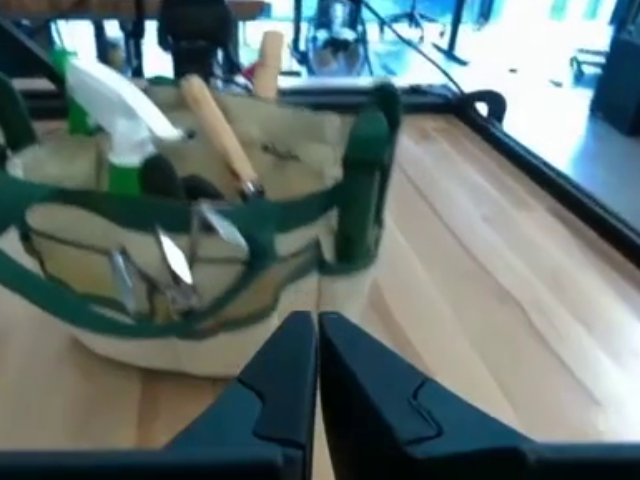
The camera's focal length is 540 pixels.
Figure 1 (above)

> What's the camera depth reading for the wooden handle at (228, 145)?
32.1 centimetres
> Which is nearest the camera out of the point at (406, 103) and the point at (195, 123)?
the point at (195, 123)
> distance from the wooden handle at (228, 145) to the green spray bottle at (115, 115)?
6.7 centimetres
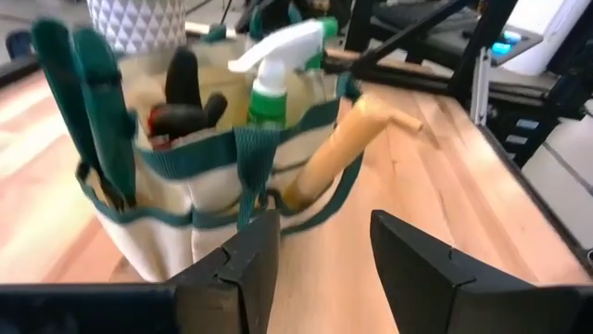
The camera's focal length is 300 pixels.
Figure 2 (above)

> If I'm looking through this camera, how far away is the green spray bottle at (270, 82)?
23.2 centimetres
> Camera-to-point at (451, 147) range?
46.8 centimetres
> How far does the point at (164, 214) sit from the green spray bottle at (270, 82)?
12.5 centimetres
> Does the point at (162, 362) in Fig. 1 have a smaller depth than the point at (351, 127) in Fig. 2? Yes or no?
no
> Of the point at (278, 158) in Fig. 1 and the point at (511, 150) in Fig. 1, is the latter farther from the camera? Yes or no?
yes
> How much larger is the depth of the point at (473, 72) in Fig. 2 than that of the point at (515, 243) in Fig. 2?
25.8 centimetres
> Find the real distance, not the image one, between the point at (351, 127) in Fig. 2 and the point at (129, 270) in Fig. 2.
20.9 centimetres
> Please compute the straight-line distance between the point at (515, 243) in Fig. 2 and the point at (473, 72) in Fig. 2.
38.8 centimetres
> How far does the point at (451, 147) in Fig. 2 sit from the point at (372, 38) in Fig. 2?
51.3 centimetres
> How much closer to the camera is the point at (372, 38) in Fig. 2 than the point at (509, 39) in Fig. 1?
354.6 centimetres
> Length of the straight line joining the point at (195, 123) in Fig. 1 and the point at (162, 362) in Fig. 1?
14.8 centimetres
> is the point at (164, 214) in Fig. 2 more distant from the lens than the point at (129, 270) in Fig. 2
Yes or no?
no
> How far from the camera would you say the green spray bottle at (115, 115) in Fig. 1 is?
28.5 centimetres
